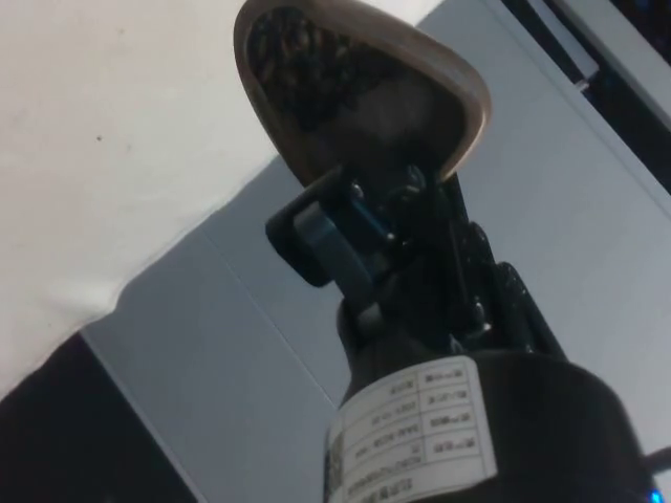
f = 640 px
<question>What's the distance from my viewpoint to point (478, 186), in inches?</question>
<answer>52.3 inches</answer>
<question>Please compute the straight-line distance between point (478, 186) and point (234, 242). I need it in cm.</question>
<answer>56.4 centimeters</answer>
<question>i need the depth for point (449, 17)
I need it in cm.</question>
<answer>130.3 centimeters</answer>
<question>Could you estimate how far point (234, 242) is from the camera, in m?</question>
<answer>1.476 meters</answer>
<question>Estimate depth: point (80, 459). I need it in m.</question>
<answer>1.379 meters</answer>
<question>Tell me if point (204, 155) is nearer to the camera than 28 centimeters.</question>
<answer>no</answer>
